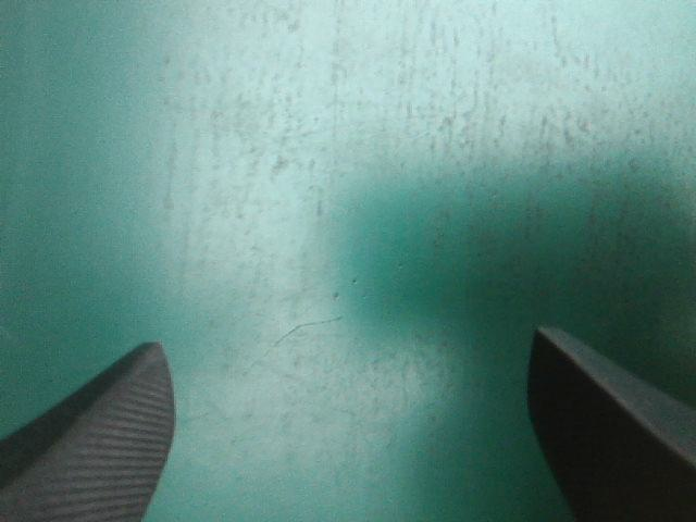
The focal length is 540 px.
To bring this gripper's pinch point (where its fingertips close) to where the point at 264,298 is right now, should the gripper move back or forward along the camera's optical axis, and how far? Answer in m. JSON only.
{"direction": "forward", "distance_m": 0.164}

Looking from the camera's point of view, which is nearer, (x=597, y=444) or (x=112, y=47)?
(x=597, y=444)

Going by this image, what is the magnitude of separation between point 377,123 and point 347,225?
0.207 ft

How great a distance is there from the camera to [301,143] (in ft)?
0.973

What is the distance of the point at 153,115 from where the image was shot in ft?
0.893

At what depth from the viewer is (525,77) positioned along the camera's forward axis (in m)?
0.348

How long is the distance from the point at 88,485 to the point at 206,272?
0.195m

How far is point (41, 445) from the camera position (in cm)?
7.8

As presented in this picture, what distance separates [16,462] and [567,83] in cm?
36.8

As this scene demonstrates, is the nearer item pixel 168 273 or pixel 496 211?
pixel 168 273

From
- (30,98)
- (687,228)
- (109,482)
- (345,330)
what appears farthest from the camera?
(687,228)

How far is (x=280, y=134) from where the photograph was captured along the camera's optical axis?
29.3 centimetres

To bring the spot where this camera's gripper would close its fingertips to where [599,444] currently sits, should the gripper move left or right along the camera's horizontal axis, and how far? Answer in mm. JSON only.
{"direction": "right", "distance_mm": 41}

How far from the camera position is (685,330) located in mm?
380

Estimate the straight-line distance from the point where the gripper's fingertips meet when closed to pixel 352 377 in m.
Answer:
0.184

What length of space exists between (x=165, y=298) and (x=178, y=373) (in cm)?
3.8

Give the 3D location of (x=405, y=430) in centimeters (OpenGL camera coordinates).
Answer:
(3.4, -11.1, -30.5)

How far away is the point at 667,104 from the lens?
0.388 m

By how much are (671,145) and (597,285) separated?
12.2 cm

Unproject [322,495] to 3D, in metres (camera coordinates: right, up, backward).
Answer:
(-0.011, -0.139, -0.287)

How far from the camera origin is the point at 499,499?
1.057ft

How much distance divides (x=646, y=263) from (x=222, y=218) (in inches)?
11.28

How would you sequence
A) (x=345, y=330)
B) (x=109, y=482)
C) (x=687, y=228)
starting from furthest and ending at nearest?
(x=687, y=228) > (x=345, y=330) > (x=109, y=482)

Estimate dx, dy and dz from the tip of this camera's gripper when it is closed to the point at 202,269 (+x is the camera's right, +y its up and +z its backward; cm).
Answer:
(-7.4, 1.4, -15.5)

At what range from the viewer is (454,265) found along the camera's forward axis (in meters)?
0.323

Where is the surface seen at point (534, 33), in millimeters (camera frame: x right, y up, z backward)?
(124, 131, -352)

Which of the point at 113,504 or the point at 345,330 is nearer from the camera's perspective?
the point at 113,504
